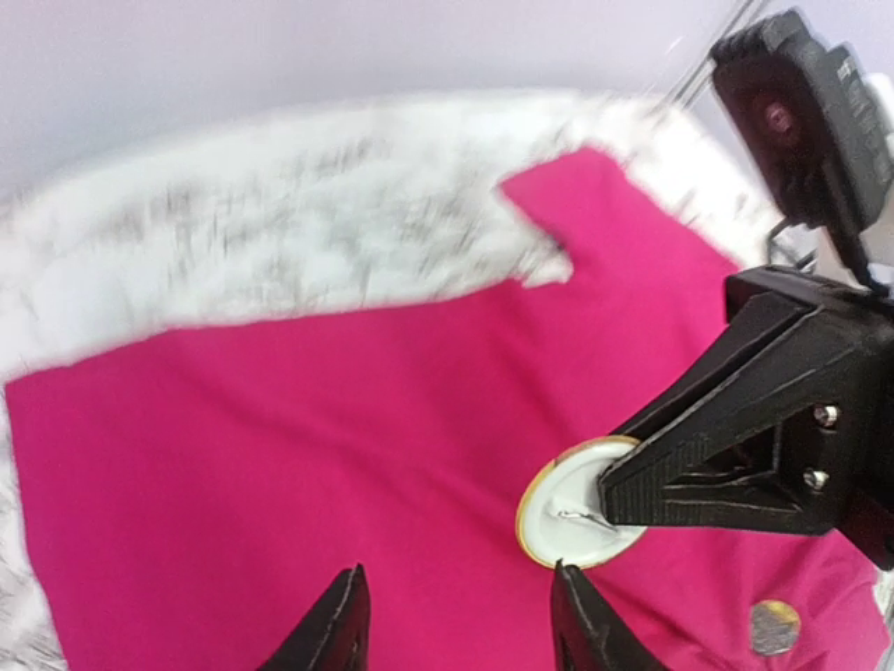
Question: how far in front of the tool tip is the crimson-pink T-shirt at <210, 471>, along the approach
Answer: 9.9 cm.

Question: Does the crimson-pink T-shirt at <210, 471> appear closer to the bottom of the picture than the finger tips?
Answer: No.

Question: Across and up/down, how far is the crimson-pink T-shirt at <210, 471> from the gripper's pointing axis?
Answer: 12.3 cm to the left / 5.6 cm down.

